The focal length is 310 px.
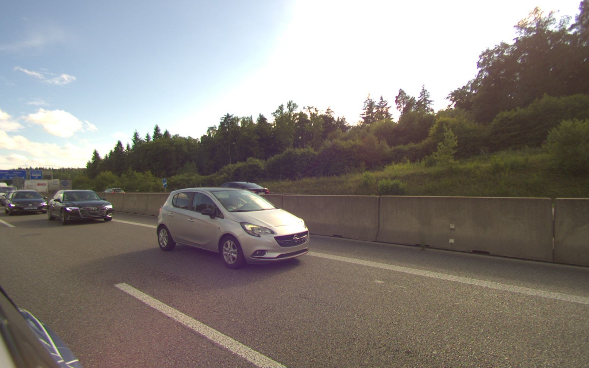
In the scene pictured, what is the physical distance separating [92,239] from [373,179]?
27.3 metres

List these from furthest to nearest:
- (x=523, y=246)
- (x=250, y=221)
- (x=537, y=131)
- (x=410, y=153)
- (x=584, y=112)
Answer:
(x=410, y=153) > (x=537, y=131) > (x=584, y=112) > (x=523, y=246) > (x=250, y=221)

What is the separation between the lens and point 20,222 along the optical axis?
47.8 feet

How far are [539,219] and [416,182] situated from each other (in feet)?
80.1

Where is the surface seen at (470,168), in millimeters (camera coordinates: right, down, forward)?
(16210, -1259, 27431)

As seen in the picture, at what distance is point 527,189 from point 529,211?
2126 cm

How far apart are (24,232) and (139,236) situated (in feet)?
16.3

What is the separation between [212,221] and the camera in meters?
5.84

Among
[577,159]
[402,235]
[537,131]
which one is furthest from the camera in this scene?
[537,131]

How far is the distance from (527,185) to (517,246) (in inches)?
856

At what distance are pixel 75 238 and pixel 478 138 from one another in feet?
121

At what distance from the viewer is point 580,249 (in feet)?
17.8

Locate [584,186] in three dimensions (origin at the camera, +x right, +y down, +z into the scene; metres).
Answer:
(20.25, 0.23, 21.05)

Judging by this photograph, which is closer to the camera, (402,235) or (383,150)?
(402,235)

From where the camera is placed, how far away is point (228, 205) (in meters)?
7.38

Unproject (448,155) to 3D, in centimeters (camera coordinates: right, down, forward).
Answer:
(1486, -254, 2868)

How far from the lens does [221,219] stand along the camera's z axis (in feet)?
18.9

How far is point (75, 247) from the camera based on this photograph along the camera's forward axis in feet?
25.3

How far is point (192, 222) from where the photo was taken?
20.6ft

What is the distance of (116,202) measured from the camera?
67.1 feet

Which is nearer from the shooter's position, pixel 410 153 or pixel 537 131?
pixel 537 131

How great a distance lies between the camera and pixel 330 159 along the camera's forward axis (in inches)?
1792

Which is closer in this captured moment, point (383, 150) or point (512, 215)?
point (512, 215)
